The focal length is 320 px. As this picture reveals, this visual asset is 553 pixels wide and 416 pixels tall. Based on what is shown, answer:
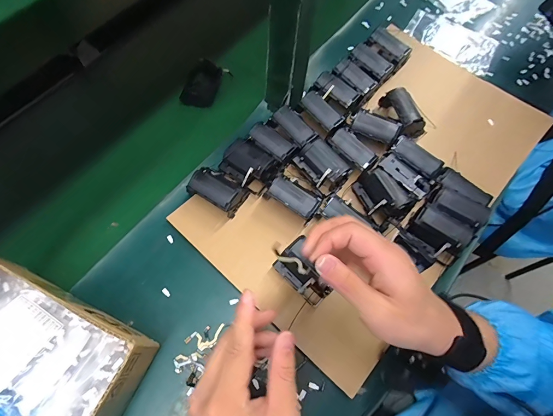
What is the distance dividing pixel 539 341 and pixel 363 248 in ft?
0.633

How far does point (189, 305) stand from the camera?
37.5 centimetres

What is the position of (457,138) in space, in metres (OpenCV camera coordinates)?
(0.345, -0.131, 0.653)

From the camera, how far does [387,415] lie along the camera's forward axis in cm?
43.4

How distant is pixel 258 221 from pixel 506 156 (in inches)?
19.53

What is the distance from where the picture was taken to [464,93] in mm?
580

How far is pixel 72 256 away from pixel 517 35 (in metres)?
0.817

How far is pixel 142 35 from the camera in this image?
673 mm

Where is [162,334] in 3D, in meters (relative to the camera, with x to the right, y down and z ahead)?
(-0.134, 0.147, 0.358)

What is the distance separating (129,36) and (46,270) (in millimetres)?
529

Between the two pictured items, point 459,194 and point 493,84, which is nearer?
point 459,194

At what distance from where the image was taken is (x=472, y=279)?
1180 millimetres

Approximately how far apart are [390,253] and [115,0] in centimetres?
115.1

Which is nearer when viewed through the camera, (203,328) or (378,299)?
(378,299)

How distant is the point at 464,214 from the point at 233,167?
294 millimetres

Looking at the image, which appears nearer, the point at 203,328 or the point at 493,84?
the point at 203,328

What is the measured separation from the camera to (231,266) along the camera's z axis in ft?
1.279

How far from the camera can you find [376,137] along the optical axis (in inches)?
18.18

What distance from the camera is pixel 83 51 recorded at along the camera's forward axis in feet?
1.779

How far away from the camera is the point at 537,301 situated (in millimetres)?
1157

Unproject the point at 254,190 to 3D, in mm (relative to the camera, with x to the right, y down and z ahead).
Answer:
(-30, -23, 422)

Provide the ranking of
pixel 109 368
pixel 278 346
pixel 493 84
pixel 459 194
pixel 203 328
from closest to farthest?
pixel 278 346, pixel 109 368, pixel 203 328, pixel 459 194, pixel 493 84

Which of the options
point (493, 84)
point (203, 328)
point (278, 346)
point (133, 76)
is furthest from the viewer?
point (133, 76)
